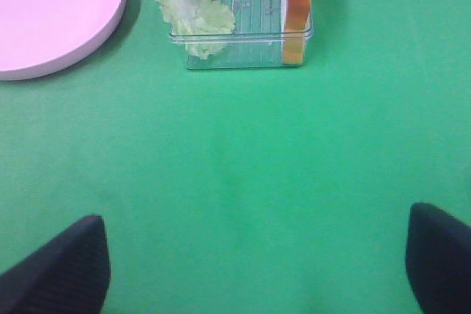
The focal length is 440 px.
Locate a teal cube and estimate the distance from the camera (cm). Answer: not in this picture
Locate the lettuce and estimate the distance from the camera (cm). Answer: x=190, y=7, 45 cm
